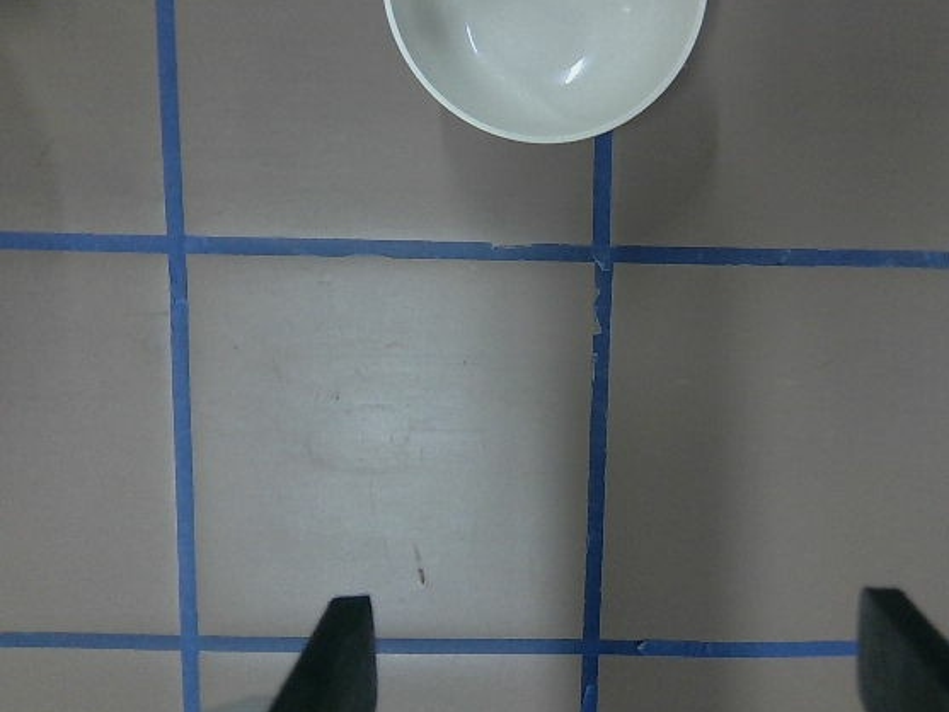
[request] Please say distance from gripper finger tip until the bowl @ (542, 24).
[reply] 350 mm
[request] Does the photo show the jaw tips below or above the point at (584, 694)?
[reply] above
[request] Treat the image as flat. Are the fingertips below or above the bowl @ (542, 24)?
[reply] below
